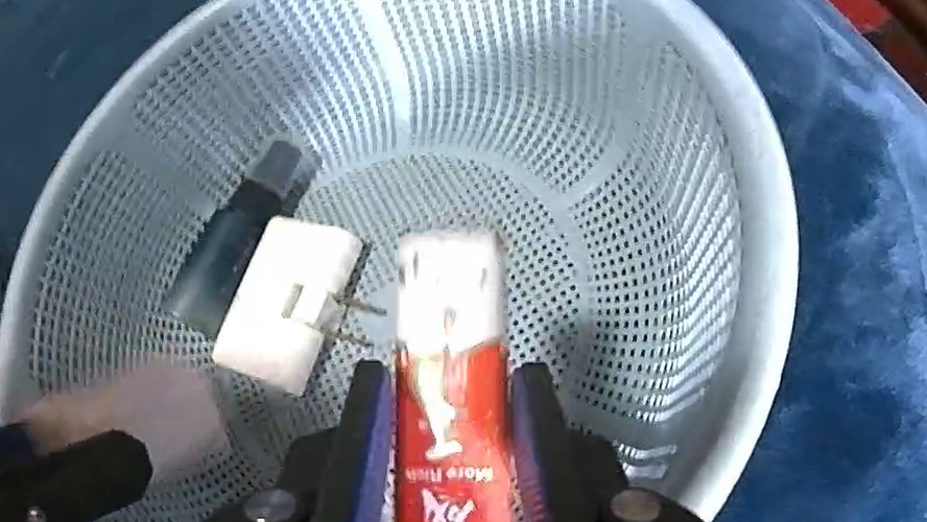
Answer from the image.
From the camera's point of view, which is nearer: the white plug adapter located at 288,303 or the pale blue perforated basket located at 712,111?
Pretty sure it's the pale blue perforated basket.
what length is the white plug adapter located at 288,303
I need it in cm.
I make the white plug adapter located at 288,303 about 6.6 cm.
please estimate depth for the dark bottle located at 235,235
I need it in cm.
Close to 25.7 cm.
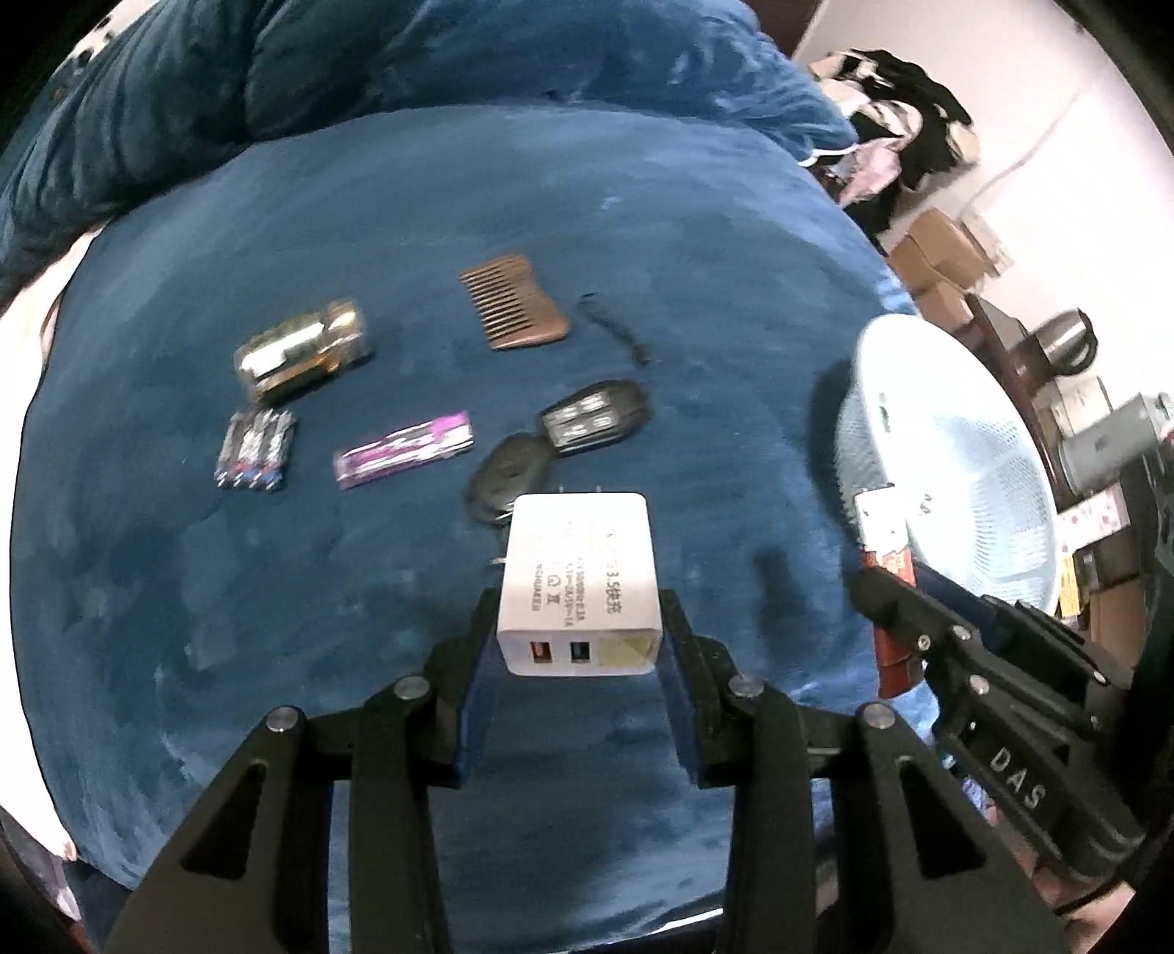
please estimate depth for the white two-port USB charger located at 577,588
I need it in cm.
Close to 11.0 cm.
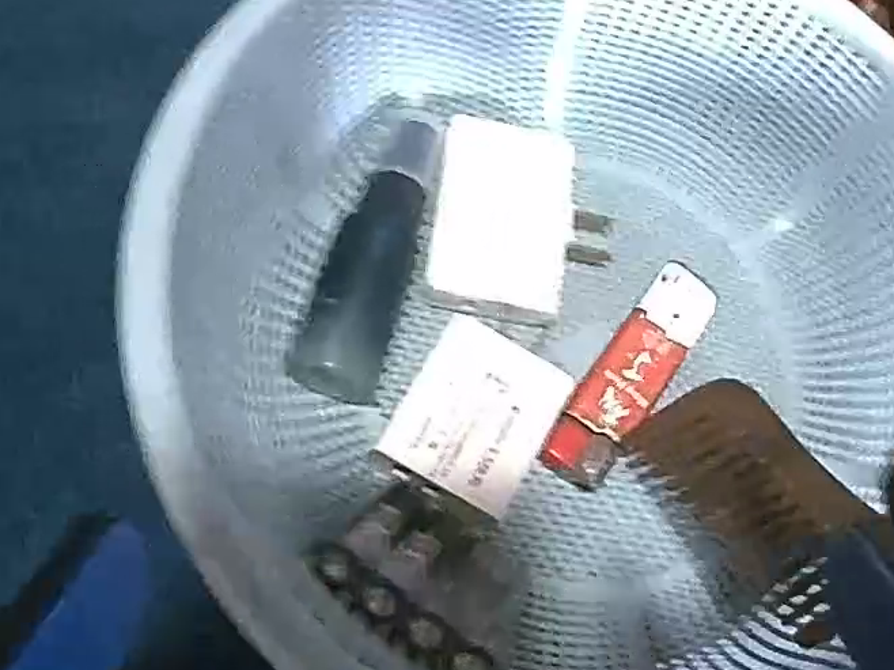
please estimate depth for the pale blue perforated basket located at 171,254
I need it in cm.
Close to 17.2 cm.
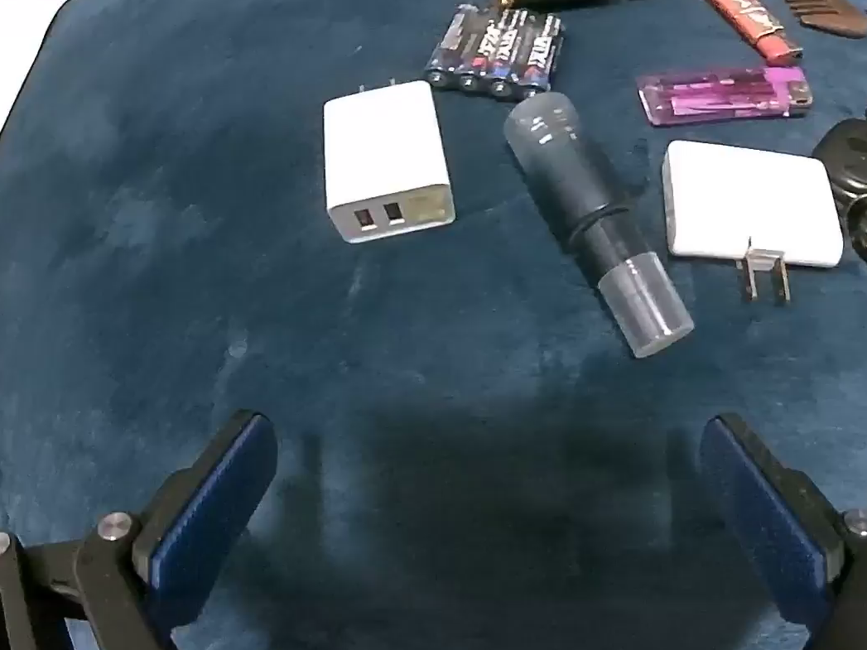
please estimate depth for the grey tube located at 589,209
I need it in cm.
Close to 15.3 cm.
